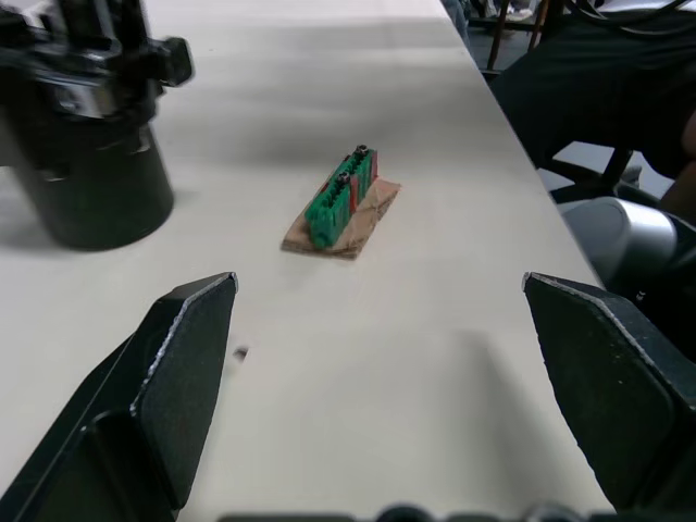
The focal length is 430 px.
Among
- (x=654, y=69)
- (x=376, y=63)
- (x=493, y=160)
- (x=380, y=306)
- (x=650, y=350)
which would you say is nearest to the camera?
(x=650, y=350)

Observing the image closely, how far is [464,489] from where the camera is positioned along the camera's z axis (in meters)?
0.096

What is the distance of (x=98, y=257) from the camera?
0.511 ft

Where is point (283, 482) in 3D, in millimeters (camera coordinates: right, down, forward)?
(-15, 53, 98)

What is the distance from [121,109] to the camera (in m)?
0.124

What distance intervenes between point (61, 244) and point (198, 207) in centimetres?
5.1

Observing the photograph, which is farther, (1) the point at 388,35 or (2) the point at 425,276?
(1) the point at 388,35

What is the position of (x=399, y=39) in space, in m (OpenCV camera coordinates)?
(0.040, -0.164, 0.328)

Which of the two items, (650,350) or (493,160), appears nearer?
(650,350)

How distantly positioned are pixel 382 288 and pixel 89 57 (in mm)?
104

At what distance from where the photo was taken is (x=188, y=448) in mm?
72

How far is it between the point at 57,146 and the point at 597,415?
0.148 metres

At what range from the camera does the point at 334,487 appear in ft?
0.319

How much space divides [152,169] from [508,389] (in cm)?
13.5

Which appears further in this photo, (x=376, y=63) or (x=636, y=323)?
(x=376, y=63)

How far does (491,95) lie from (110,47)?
20.3cm

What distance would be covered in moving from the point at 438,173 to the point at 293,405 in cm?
12.1

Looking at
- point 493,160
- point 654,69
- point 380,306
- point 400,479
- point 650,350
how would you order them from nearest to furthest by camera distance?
point 650,350, point 400,479, point 380,306, point 493,160, point 654,69

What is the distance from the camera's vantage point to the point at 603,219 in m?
0.340

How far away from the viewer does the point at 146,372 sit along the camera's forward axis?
62 mm

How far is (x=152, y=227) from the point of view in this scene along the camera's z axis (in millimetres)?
163

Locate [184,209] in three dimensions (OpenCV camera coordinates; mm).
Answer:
(-67, -19, 176)

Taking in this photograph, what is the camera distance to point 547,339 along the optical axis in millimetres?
92
